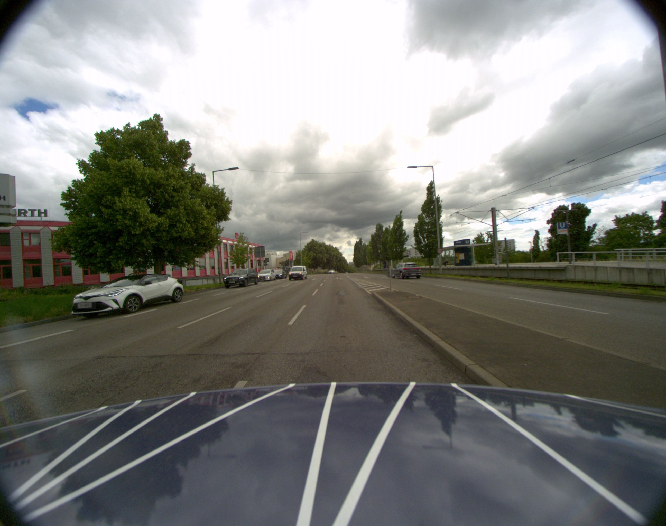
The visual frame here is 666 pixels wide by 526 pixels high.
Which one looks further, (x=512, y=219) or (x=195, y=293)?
(x=512, y=219)

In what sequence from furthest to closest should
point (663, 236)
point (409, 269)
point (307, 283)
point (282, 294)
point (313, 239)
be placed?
point (313, 239) → point (663, 236) → point (307, 283) → point (409, 269) → point (282, 294)

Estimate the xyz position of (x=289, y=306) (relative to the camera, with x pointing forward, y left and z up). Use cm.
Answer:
(966, 185, -170)

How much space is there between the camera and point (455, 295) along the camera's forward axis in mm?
11359

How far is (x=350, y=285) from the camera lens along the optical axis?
1804 cm

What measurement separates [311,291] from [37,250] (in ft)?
105

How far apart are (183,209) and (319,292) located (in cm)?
1005

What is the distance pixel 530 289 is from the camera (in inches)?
473

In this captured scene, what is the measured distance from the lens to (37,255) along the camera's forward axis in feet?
81.6

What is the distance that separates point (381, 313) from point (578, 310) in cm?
592

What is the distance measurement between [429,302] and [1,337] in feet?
45.7

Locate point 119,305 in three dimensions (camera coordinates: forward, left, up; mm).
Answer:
(8589, 7892, -1467)

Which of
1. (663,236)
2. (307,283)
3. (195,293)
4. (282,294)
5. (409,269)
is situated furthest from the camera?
(663,236)

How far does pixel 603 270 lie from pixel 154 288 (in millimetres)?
25034

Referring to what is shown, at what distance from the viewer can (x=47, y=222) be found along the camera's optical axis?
1004 inches

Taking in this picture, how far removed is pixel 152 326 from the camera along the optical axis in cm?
715

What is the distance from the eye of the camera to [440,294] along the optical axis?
11666 millimetres

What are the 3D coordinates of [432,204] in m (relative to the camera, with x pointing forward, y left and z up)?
(25.72, -10.82, 6.71)

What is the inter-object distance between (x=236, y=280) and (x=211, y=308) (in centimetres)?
1050

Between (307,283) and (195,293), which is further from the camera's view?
(307,283)

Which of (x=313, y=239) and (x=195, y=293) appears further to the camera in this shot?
(x=313, y=239)

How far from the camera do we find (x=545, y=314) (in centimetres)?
687

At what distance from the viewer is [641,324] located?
220 inches
